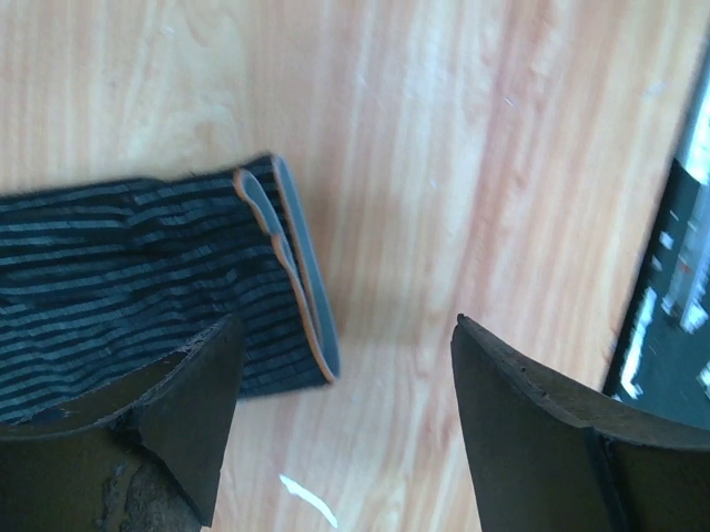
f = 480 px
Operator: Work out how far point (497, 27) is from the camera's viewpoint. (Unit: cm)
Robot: 16.8 centimetres
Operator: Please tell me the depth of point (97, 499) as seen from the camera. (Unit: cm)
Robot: 6.2 centimetres
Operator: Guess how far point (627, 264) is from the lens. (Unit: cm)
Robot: 18.7 centimetres
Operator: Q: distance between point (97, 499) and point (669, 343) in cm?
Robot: 21.0 centimetres
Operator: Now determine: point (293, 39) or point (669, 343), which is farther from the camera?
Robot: point (669, 343)
